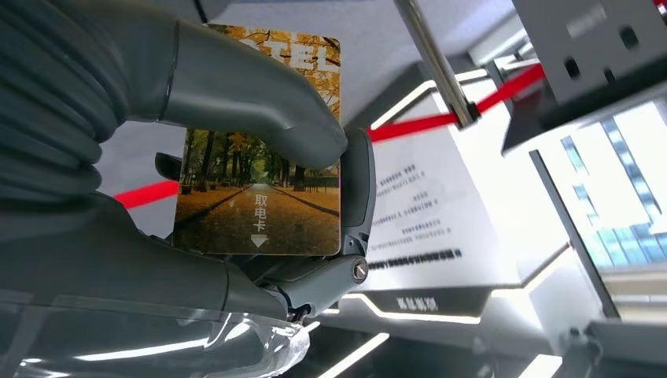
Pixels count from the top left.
estimated depth of the point at (539, 31): 0.8 m.
which farther the point at (357, 78) vs the point at (565, 248): The point at (565, 248).
measured depth of the point at (399, 44): 2.5 m.
est. distance the point at (580, 204) to the point at (399, 44): 2.4 m.
closer one (the point at (648, 61), the point at (468, 265)): The point at (648, 61).
